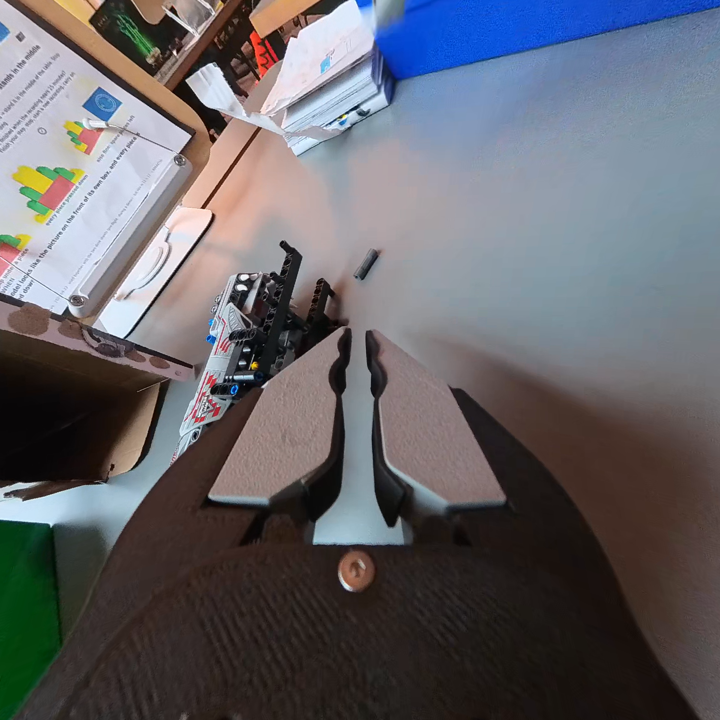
Checking: how far is the spot at (450, 664) from my camera right now?
A: 85 millimeters
B: 41 millimeters
B
Checking: how far is the spot at (10, 191) from my camera right now?
A: 139 millimeters
B: 296 millimeters
C: 633 millimeters
B
Checking: how far is the spot at (400, 113) from my camera right now?
A: 296 millimeters
B: 464 millimeters
A
Checking: how far is the spot at (431, 106) from my camera right now?
A: 134 millimeters
B: 192 millimeters
C: 94 millimeters
D: 275 millimeters
D
Checking: how far is the spot at (632, 12) from my camera right now?
A: 191 millimeters
B: 122 millimeters
A
Checking: how far is the spot at (660, 349) from my camera right now?
A: 42 millimeters
B: 71 millimeters
C: 122 millimeters
C
